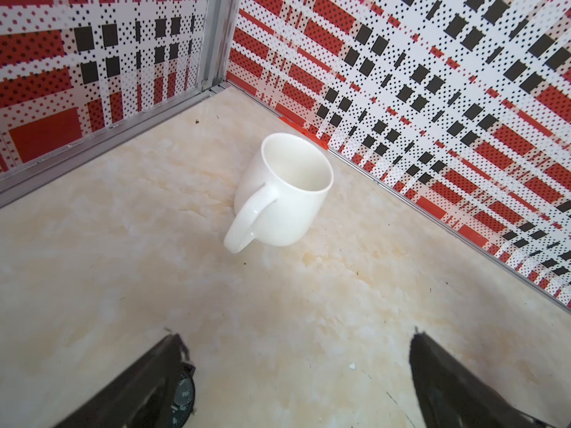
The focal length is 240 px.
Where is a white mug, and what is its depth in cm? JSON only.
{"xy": [280, 219], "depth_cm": 23.5}
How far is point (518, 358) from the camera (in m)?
0.347
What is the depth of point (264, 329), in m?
0.221
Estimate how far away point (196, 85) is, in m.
0.455
